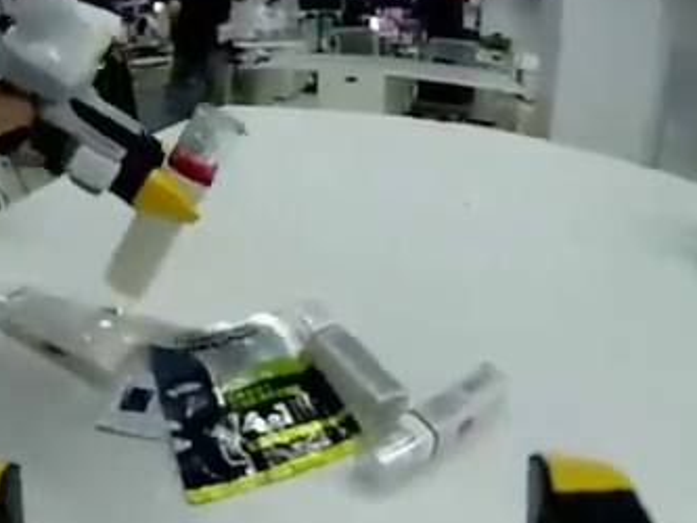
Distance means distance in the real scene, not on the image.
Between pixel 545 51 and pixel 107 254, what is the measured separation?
292.6cm

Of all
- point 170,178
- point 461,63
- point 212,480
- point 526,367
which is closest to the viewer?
point 212,480

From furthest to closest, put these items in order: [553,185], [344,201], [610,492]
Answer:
[553,185] > [344,201] > [610,492]

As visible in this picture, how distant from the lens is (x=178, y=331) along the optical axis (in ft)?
1.133

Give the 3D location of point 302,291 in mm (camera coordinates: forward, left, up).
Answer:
(408, 43, -28)

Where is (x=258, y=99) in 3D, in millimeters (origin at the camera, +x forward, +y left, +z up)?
(3213, 670, 1272)

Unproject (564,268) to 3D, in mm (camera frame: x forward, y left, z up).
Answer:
(478, -258, -8)

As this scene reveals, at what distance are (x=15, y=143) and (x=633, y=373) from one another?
0.522 metres

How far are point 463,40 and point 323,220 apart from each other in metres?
3.582

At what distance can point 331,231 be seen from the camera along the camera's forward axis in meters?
0.520

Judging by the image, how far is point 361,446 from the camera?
10.21 inches

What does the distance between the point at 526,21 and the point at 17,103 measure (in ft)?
18.879

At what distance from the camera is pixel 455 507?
0.225 m

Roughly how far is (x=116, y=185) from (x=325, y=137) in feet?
2.309

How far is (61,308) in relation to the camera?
315mm

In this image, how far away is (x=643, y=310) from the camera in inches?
16.16

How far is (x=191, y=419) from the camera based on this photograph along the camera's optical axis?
26.1 cm

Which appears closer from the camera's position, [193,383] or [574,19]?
[193,383]

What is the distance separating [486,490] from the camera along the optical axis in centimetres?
23.6

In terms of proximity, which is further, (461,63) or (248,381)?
(461,63)

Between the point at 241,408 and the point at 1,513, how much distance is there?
0.719ft

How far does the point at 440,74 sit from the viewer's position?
2422mm

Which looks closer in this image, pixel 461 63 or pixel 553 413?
pixel 553 413
